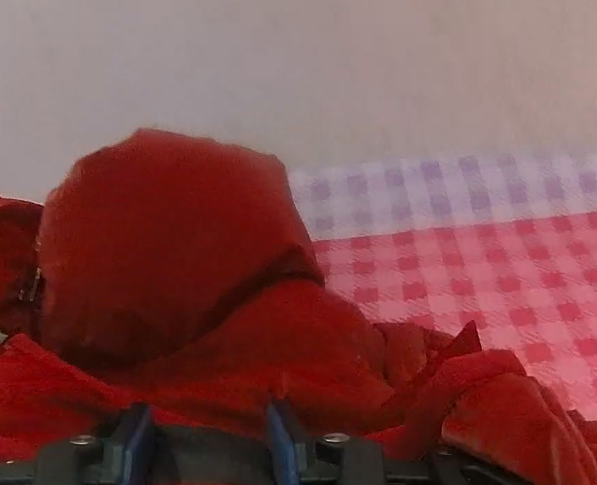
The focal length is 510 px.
[request] depth from camera for pixel (551, 181)
(Unit: centimeters) Roughly is fine.
[reply] About 32 cm
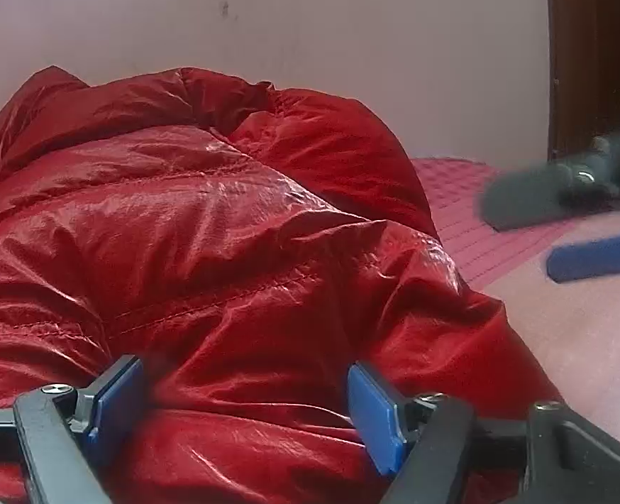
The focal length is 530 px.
[request] depth from camera for pixel (535, 258)
(Unit: centimeters) Roughly is fine.
[reply] About 41 cm
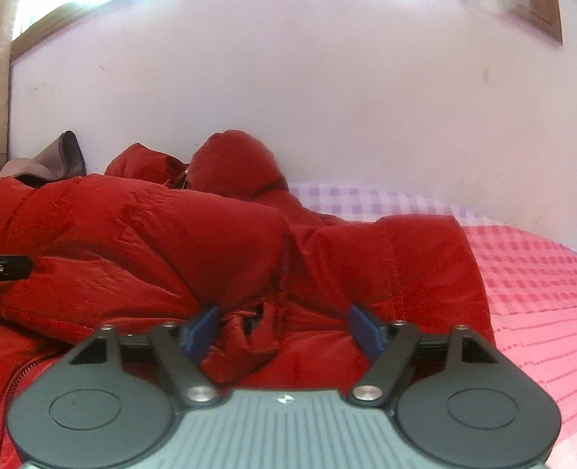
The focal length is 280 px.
[request] depth from camera for pixel (326, 100)
(Unit: centimeters) Roughly is fine.
[reply] About 34 cm
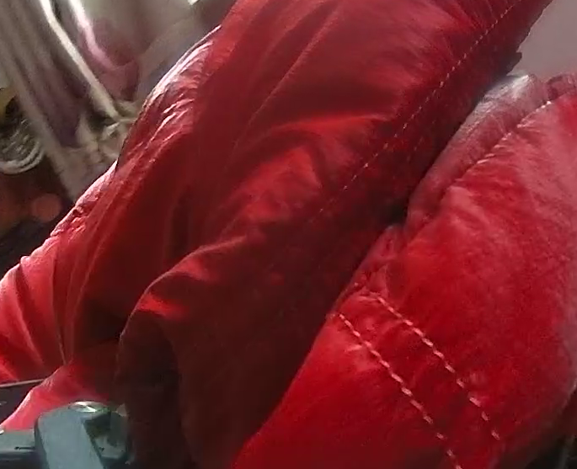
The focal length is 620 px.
[request] depth from camera for pixel (2, 162)
(Unit: centimeters) Roughly is fine.
[reply] About 105 cm
